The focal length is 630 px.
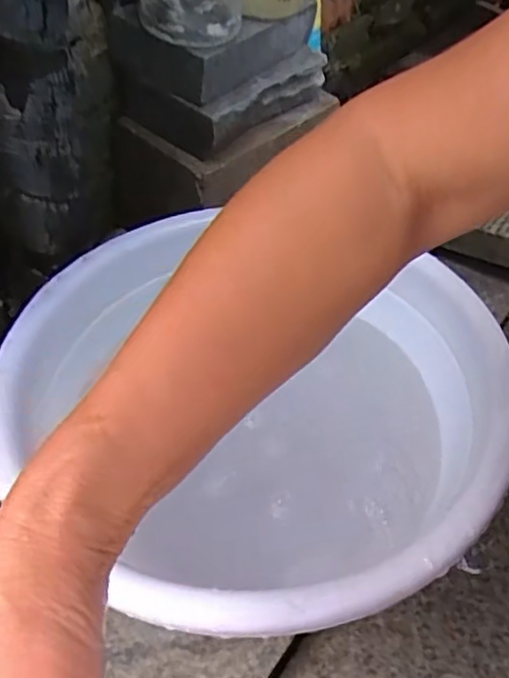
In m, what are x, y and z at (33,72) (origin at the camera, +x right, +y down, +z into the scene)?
(-0.157, -0.190, 0.458)

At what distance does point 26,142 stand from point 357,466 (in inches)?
14.32

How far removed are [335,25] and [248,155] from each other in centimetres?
41.0

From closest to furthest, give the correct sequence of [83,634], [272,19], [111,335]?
1. [83,634]
2. [111,335]
3. [272,19]

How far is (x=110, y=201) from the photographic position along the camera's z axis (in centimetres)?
73.1

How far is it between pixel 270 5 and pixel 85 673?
0.586 metres

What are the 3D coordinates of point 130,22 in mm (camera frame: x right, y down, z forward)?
(-109, -281, 566)

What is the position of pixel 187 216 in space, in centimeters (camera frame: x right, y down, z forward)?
(-6.2, -11.4, 59.3)

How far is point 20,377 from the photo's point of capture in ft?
1.600

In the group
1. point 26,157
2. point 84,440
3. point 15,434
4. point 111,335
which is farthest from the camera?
point 111,335

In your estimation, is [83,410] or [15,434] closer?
[83,410]

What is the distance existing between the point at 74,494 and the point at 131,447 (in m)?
0.024

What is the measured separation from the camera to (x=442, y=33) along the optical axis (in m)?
1.131

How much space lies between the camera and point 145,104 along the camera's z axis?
1.976 ft

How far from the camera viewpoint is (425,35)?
110.5 cm

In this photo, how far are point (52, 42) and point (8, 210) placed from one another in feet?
0.477

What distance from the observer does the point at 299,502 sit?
50.2 centimetres

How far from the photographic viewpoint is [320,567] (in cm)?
47.8

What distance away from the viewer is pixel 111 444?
0.217 meters

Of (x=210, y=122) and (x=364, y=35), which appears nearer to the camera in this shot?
(x=210, y=122)

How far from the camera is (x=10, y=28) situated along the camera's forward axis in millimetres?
437

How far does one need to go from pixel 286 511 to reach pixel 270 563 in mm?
41
